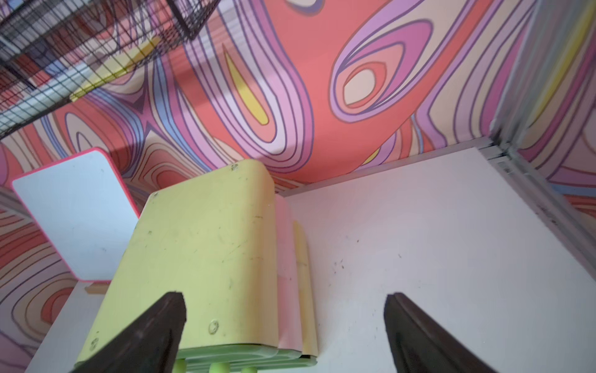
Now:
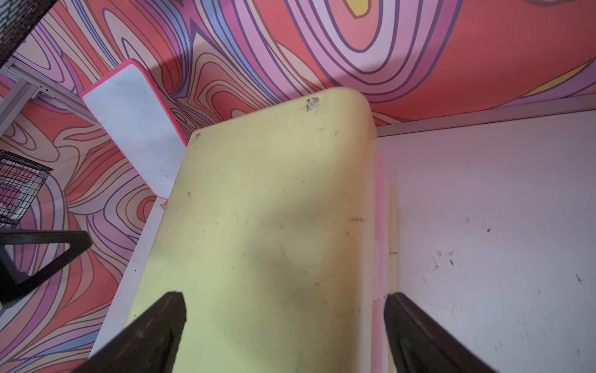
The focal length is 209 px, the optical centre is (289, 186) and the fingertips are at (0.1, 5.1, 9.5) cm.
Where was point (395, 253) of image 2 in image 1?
[305, 265]
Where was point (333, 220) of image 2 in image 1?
[246, 217]
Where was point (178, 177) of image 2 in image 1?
[138, 225]
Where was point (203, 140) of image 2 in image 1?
[160, 197]
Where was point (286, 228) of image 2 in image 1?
[222, 227]
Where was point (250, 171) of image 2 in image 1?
[199, 207]
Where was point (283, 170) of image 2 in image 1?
[220, 202]
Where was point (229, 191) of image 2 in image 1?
[184, 222]
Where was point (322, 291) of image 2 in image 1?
[241, 248]
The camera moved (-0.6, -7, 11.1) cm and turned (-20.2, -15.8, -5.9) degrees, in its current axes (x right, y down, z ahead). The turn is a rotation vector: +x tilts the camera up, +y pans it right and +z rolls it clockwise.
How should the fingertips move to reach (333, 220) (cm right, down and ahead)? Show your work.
Same point in image 1: (246, 217)
Lens distortion: small
Without the rotation = (246, 217) rotated by (20.2, 15.8, 5.9) degrees = (306, 141)
Disparity in y = 141 - 220 = -79 px
Pixels from centre = 141 - 186 = -45 px
Depth = (focal length · move down - pixels from centre · move ahead) / disparity = (209 · (-7) - (-45) · 11.1) / (-79) = (-1463 - (-499.5)) / (-79) = -963.5 / (-79) = 12.2 cm
Right of the camera = (x - centre x) · depth / focal length = (333 - 289) · 12.2 / 209 = 2.6 cm
Down from the camera = (y - centre y) · depth / focal length = (220 - 186) · 12.2 / 209 = 2.0 cm
From the fingertips = (right, down, depth) - fingertips = (2.6, 2.0, 12.2) - (0.1, 5.1, 9.5) = (2.5, -3.1, 2.7) cm
Between the fingers? no
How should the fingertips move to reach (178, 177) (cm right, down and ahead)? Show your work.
Same point in image 1: (138, 225)
Lens distortion: small, but non-square pixels can throw off triangulation
Depth ≈ 22.3 cm
Right of the camera = (x - centre x) · depth / focal length = (178 - 289) · 22.3 / 209 = -11.8 cm
Down from the camera = (y - centre y) · depth / focal length = (177 - 186) · 22.3 / 209 = -1.0 cm
From the fingertips = (right, down, depth) - fingertips = (-11.8, -1.0, 22.3) - (0.1, 5.1, 9.5) = (-11.9, -6.1, 12.8) cm
Between the fingers? no
